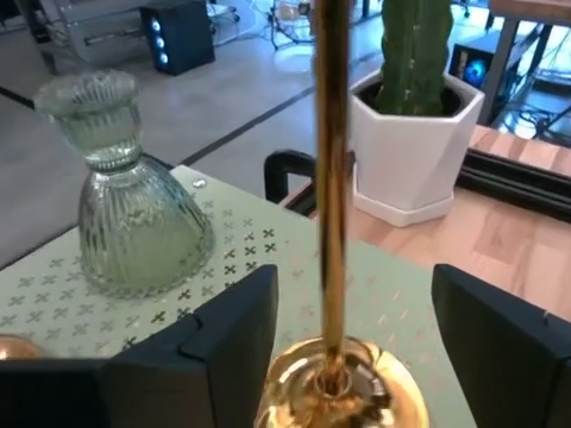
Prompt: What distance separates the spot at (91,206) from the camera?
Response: I'd say 196 mm.

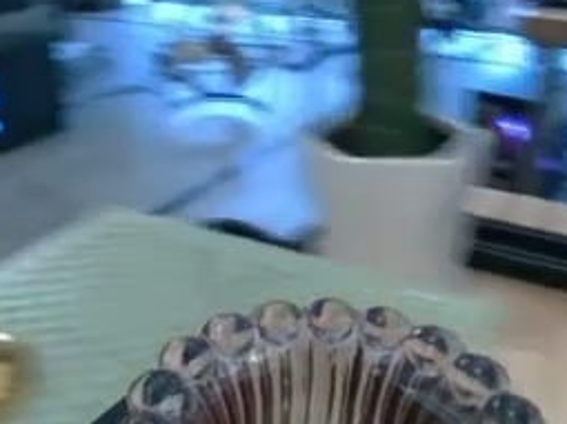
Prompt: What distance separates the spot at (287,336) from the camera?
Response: I'd say 89 mm.

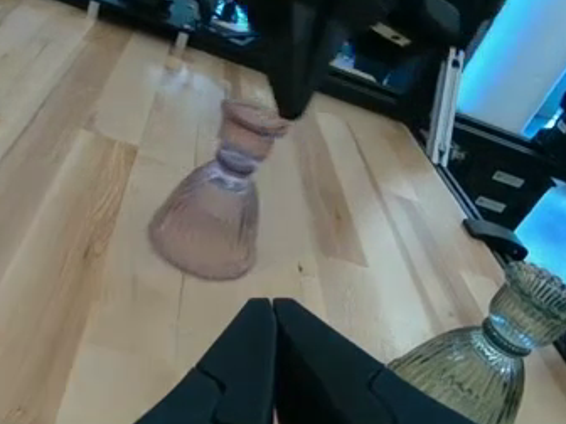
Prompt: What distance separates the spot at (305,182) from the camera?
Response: I'd say 483 mm.

